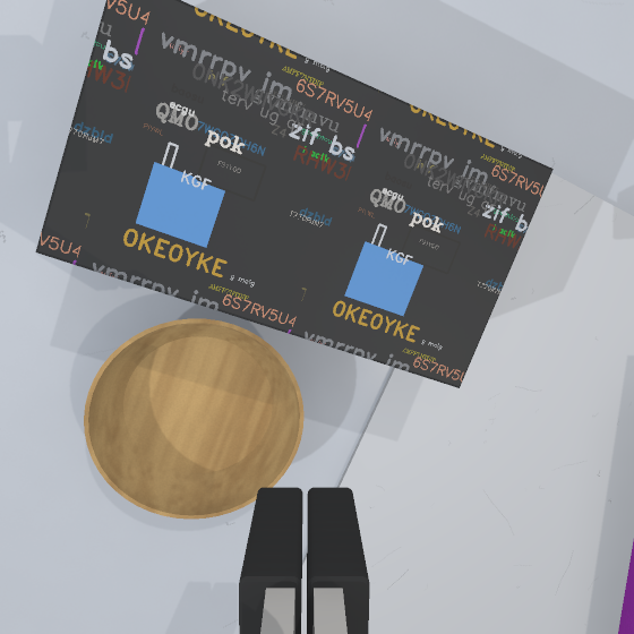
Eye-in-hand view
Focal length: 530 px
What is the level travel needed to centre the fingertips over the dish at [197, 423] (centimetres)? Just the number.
3.0
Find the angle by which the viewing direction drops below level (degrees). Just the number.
74
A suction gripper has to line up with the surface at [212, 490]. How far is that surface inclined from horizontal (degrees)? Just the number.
57
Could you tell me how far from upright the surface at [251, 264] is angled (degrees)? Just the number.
90
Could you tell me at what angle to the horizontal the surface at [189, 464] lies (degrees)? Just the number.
0
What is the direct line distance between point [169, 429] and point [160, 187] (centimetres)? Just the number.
10.1
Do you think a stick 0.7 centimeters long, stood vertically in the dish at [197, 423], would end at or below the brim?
yes
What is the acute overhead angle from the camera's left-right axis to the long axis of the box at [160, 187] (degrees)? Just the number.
21
